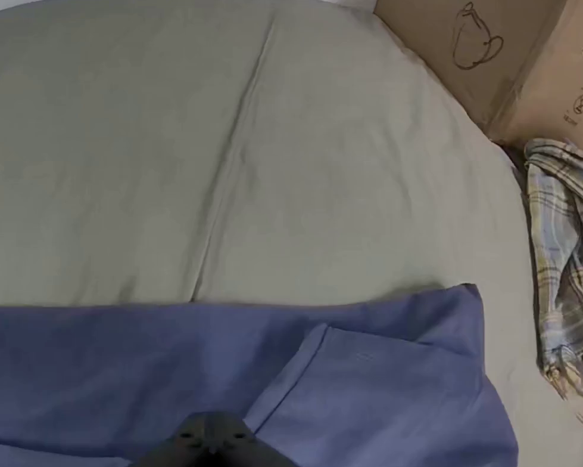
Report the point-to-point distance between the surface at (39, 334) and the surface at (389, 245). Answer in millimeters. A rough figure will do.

267 mm

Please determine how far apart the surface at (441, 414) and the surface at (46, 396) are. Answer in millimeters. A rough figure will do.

245 mm

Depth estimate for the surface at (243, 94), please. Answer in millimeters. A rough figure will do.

369 mm

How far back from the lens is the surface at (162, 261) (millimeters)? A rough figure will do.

215 mm

